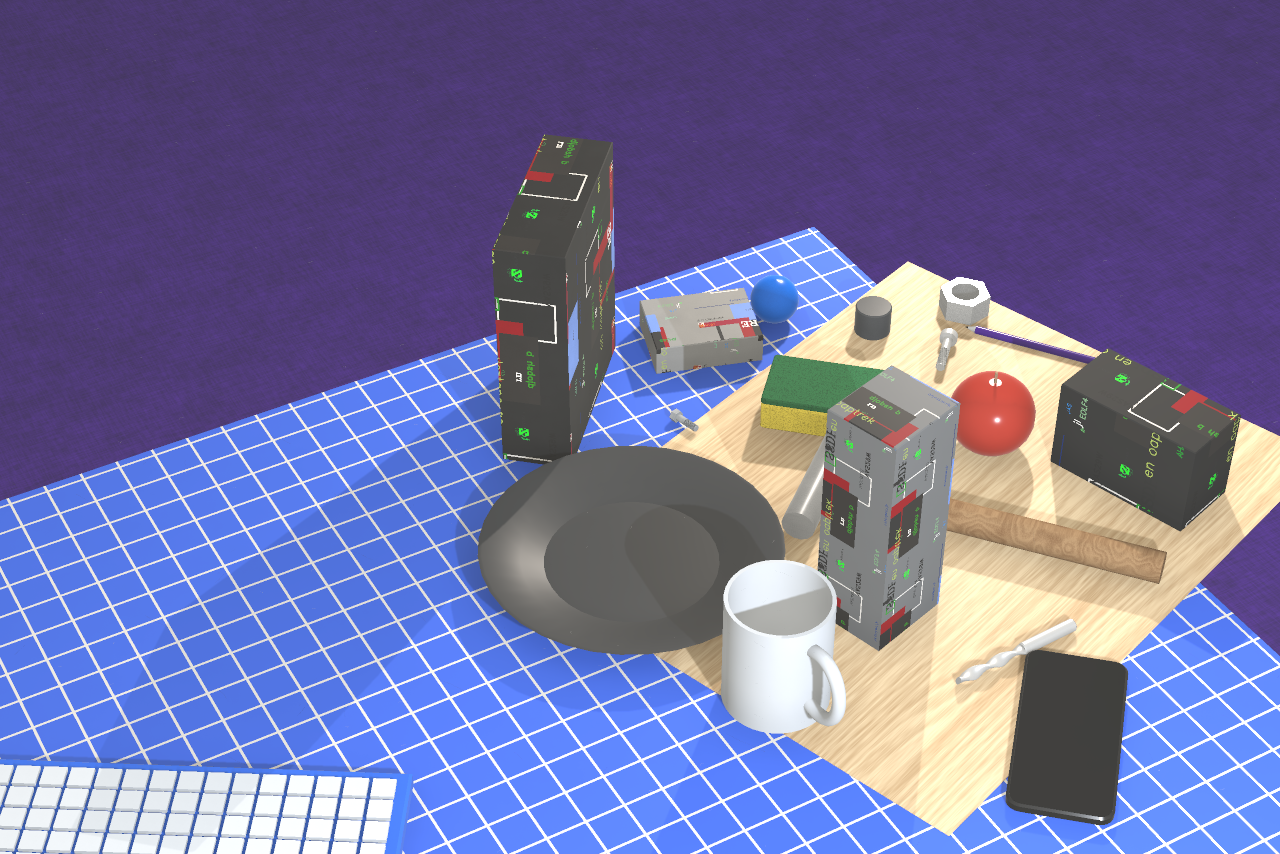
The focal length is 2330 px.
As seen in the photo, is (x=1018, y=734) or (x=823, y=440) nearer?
(x=1018, y=734)

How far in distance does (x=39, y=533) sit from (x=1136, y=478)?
0.856 m

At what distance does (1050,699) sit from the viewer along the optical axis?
5.451ft

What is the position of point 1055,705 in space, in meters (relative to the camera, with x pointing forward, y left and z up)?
(1.657, -0.296, -0.198)

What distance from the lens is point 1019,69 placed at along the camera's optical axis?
3876 mm

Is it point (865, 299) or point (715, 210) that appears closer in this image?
point (865, 299)

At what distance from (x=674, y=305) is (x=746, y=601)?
0.406 metres

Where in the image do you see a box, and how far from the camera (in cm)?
(1144, 438), 178.7 cm

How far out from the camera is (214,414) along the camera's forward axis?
3.188 meters

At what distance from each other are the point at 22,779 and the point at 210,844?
14.9 cm

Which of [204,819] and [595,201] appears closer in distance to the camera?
[204,819]

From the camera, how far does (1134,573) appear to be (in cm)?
175.6

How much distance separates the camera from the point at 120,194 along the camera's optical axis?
3.600 meters

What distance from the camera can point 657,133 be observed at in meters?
3.729

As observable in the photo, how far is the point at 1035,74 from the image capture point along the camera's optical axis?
12.675 ft

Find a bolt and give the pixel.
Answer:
(946, 342)

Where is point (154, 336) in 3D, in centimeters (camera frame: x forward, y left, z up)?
(332.3, 69.3, 12.9)

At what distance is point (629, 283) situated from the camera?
134.54 inches

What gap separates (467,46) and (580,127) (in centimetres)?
32.1
